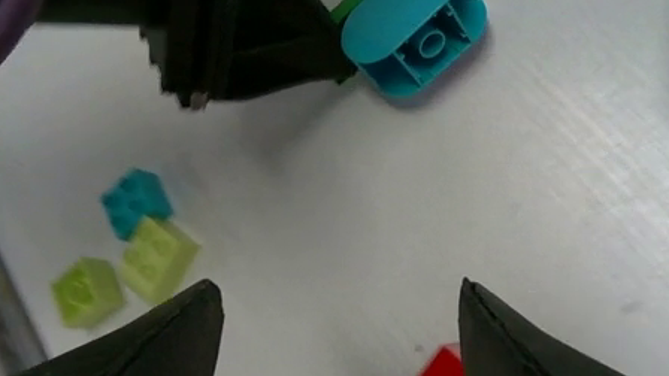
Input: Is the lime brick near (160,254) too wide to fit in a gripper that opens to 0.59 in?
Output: Yes.
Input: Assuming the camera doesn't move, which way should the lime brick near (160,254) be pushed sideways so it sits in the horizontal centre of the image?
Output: Right.
